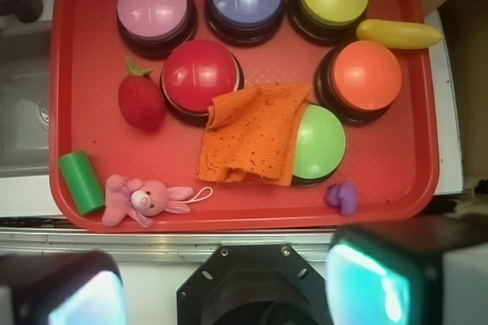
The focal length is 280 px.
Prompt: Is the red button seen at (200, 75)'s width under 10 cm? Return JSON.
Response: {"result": true}

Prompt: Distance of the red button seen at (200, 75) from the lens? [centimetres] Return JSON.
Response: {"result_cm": 25}

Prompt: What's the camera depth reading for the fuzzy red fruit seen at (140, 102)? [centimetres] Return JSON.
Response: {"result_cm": 25}

